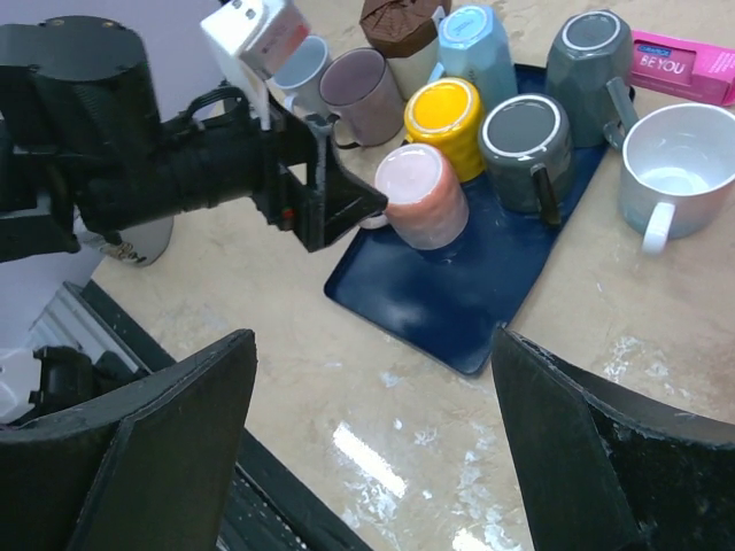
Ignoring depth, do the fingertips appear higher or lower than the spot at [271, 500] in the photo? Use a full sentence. The fingertips are higher in the photo.
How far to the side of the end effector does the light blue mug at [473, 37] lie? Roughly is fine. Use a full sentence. I need to move sideways to line up with the light blue mug at [473, 37], and the move is 4 in right.
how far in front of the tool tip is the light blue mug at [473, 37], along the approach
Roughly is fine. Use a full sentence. In the pointing direction, the distance still to close between the jaws and the light blue mug at [473, 37] is 16 in.
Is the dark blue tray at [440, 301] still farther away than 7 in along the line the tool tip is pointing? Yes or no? Yes
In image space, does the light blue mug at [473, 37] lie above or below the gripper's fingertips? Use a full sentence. In the image, the light blue mug at [473, 37] is above the gripper's fingertips.
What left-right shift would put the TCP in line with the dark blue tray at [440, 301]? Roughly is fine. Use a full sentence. To be in line with the dark blue tray at [440, 301], the fingertips should slide 3 in right.
